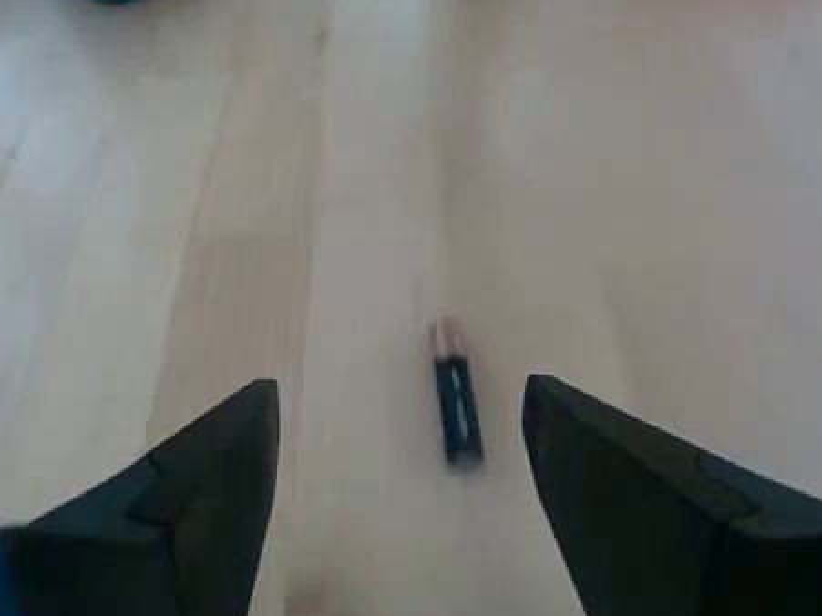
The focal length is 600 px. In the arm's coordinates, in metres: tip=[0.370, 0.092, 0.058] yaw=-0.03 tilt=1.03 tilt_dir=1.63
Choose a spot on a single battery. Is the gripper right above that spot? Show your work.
Single battery: pixel (454, 407)
Spot straight below the gripper: (423, 515)
Gap right in the image ≈ 0.011 m
Gap up in the image ≈ 0.029 m
Image right, in the arm's axes = (cos(yaw), sin(yaw)) = (cos(-0.03), sin(-0.03)) = (1.000, -0.030)
Image up, in the arm's axes = (-sin(yaw), cos(yaw)) = (0.030, 1.000)
Move = gap right × image right + gap up × image up = 0.011 × (1.000, -0.030) + 0.029 × (0.030, 1.000) = (0.012, 0.029) m
Target = tip + move = (0.370, 0.092) + (0.012, 0.029) = (0.382, 0.121) m
Distance to move = √(0.012² + 0.029²) = 0.031 m
Lined up (within 0.02 m)? 0.031 ≥ 0.02, so no
